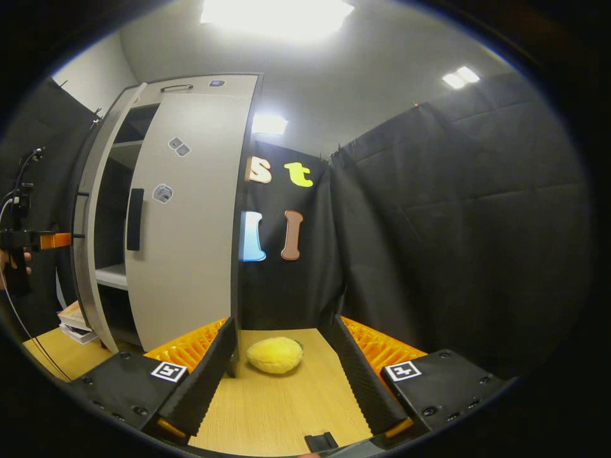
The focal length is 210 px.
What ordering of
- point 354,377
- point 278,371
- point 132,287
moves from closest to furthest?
point 354,377 → point 132,287 → point 278,371

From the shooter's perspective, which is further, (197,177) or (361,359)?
(197,177)

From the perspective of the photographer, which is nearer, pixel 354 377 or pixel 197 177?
pixel 354 377

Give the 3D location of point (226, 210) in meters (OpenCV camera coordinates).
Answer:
(-0.153, -0.043, 0.373)

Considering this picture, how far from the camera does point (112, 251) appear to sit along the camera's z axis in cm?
32.8

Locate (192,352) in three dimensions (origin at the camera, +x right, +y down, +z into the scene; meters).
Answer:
(-0.063, 0.081, 0.083)

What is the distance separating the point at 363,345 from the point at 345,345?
0.046ft

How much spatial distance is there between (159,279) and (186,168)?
0.263m

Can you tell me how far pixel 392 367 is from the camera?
2.77 inches

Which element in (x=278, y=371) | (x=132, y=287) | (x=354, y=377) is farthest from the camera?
(x=278, y=371)

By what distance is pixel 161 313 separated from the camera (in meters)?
0.314

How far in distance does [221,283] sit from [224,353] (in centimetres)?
29.0

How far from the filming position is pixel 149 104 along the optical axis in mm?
305

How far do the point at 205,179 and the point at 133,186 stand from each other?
0.519 ft

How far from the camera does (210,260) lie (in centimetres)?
36.0

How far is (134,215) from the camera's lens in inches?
11.42

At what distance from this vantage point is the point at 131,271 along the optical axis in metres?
0.288

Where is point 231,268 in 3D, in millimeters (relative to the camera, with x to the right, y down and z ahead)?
(-146, 89, 378)

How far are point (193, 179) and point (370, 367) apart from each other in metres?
0.416

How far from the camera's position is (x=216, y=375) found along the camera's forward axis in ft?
0.265

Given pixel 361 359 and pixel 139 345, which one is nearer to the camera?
pixel 361 359

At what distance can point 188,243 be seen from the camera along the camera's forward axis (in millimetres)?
341

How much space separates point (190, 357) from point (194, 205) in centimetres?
33.7
